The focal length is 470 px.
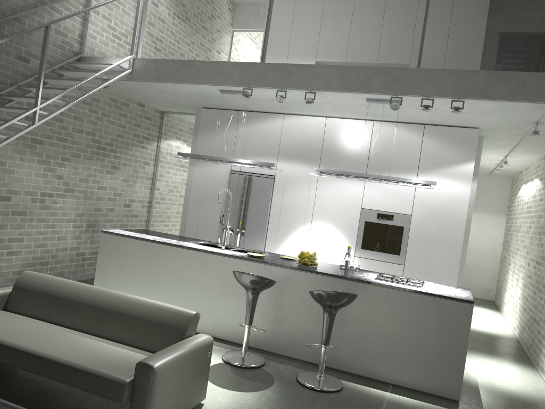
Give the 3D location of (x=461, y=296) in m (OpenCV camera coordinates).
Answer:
(1.86, 0.91, 4.64)

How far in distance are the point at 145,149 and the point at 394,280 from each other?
522 cm

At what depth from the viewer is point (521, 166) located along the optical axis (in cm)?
932

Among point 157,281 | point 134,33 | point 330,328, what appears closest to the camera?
point 330,328

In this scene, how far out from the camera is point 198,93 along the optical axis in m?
6.70

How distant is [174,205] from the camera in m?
8.57

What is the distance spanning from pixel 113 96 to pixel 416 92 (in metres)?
4.74

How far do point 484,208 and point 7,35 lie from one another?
10.3 metres

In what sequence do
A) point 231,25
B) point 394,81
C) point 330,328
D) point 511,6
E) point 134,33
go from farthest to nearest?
point 231,25, point 511,6, point 134,33, point 394,81, point 330,328

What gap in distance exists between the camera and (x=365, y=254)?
6718 millimetres

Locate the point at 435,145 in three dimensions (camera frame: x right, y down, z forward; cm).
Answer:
(223, -80, 646)

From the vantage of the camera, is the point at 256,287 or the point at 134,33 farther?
the point at 134,33

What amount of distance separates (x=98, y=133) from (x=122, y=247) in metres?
2.30

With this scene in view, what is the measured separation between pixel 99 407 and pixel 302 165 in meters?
4.53

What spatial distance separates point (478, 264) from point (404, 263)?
580cm

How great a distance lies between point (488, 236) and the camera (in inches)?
448

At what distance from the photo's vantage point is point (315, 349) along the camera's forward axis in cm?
498

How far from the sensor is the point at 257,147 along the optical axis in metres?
7.35

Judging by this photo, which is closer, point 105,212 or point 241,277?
point 241,277

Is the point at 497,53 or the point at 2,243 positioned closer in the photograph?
the point at 2,243

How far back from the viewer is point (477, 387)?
500 cm

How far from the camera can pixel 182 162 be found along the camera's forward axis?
855 centimetres

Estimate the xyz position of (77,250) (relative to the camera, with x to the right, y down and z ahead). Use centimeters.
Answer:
(-297, 70, 718)
